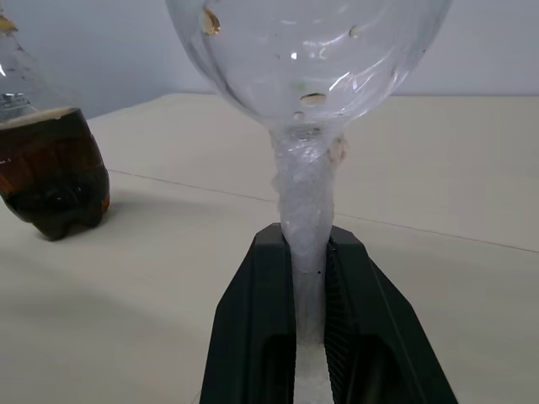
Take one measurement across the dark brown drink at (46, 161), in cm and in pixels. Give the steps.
Physical size ≈ 8.8 cm
Edge pixels: (31, 115), (68, 228)
Size in pixels = sqrt((68 - 31)^2 + (228 - 115)^2) = 119 px
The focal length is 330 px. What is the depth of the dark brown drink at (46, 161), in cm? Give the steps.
Distance from the camera = focal length * physical size / size in pixels = 330 * 8.8 / 119 = 24.4 cm
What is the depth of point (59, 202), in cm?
24.1
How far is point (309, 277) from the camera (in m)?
0.077
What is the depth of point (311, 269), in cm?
7.7
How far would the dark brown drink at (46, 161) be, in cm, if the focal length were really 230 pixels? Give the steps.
Distance from the camera = focal length * physical size / size in pixels = 230 * 8.8 / 119 = 17.0 cm
